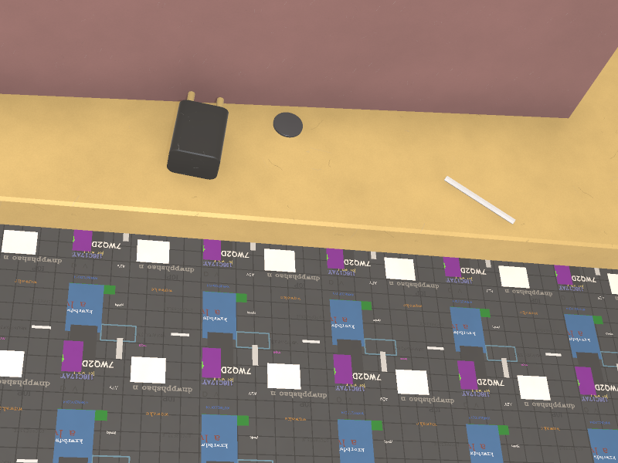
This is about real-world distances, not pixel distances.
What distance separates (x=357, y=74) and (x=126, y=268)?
2.700ft

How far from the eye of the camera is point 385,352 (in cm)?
143.0

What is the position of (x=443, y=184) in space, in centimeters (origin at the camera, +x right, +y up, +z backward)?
(9.0, 3.1, -66.9)

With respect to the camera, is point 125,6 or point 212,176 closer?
point 125,6

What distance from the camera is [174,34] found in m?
0.60

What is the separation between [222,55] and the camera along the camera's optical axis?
2.051 feet

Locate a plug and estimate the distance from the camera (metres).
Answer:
[198, 138], 0.615 metres

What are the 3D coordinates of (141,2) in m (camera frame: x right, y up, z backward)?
(-0.097, 0.132, -0.578)

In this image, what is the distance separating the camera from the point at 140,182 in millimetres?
618

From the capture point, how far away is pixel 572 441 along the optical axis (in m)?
1.42

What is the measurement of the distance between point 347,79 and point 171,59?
0.12 m

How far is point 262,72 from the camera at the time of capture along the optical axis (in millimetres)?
643

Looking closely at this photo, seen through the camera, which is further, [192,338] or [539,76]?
[192,338]

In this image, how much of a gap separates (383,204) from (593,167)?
16.6 cm

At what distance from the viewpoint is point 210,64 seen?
24.83 inches

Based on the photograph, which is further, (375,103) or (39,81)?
(375,103)

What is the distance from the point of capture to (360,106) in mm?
686

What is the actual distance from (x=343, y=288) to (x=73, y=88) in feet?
2.88
